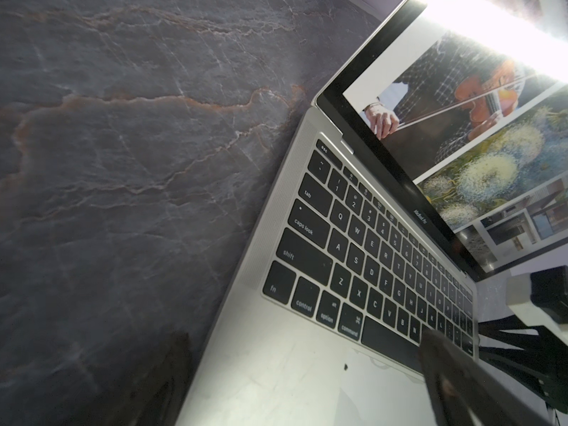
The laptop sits 17 cm from the camera.
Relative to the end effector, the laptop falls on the right.
